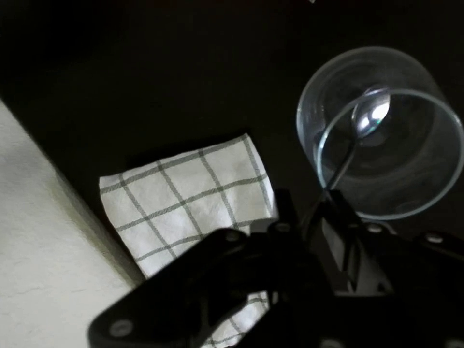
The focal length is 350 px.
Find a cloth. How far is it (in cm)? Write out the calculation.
Pixel: (201, 191)
Opposite edges: (117, 231), (262, 164)
Span in the image = √((262 − 117)² + (231 − 164)²) = 160 px
True span ≈ 14.2 cm
Distance = focal length × true span / span in the image = 350 × 14.2 / 160 = 31.1 cm
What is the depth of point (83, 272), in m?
0.321
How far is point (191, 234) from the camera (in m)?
0.325
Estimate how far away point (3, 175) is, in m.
0.287
